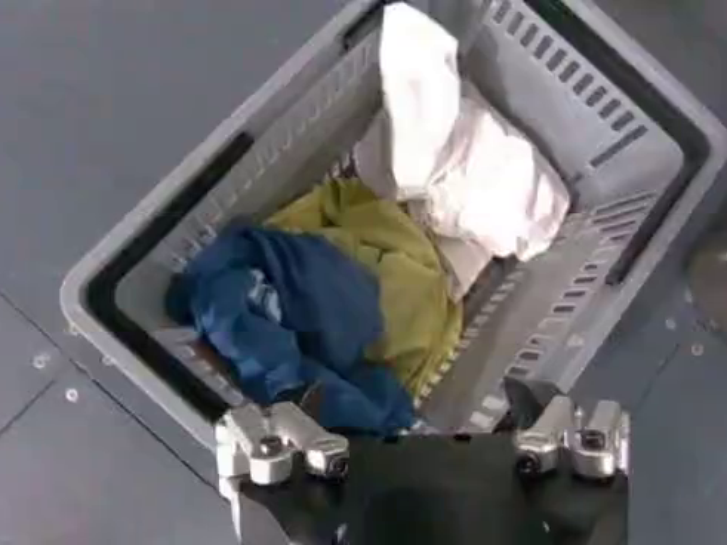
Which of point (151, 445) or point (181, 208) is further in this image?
point (151, 445)

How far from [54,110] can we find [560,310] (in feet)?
2.026

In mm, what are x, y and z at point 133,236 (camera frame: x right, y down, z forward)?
(-162, -26, 359)

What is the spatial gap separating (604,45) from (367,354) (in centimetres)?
38.6

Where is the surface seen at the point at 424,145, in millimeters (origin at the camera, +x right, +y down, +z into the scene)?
(66, -136, 524)

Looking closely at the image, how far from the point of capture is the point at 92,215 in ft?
1.929

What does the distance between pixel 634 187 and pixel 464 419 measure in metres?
0.321

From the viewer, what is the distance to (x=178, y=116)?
2.028 ft

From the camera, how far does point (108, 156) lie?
0.601 metres

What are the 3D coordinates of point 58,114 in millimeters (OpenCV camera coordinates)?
(-359, -186, 604)

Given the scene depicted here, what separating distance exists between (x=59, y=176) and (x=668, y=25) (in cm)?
90.9

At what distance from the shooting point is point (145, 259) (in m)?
0.388

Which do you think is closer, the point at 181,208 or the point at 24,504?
the point at 181,208

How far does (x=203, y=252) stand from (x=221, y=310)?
0.203ft

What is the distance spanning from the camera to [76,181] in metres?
0.593

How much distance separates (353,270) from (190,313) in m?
0.153

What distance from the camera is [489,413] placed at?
42.3cm

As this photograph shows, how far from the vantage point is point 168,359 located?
383 mm

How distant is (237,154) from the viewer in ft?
1.308

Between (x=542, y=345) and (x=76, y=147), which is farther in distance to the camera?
(x=76, y=147)

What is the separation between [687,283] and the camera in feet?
2.261
